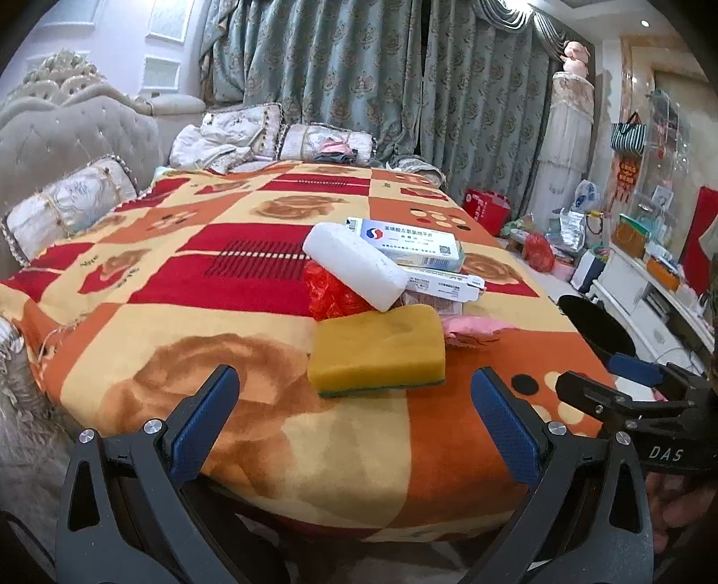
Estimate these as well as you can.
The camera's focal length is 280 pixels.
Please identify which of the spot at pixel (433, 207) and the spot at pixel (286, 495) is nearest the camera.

the spot at pixel (286, 495)

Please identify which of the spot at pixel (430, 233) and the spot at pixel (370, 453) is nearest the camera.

the spot at pixel (370, 453)

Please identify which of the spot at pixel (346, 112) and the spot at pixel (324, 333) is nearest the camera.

the spot at pixel (324, 333)

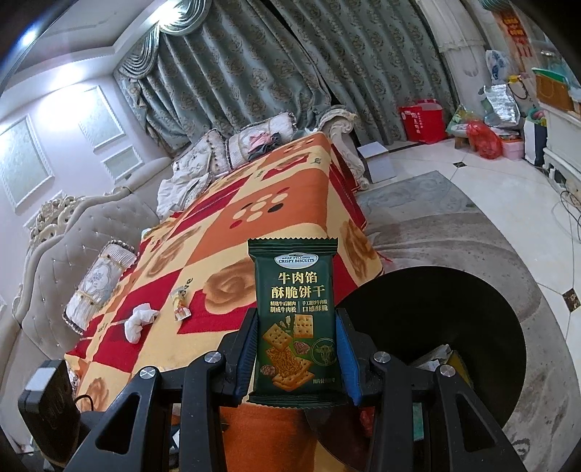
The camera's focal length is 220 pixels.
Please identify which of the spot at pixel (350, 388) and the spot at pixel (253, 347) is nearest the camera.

the spot at pixel (350, 388)

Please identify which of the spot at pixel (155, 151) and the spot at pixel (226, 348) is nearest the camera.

the spot at pixel (226, 348)

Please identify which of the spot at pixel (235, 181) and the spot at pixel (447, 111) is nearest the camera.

the spot at pixel (235, 181)

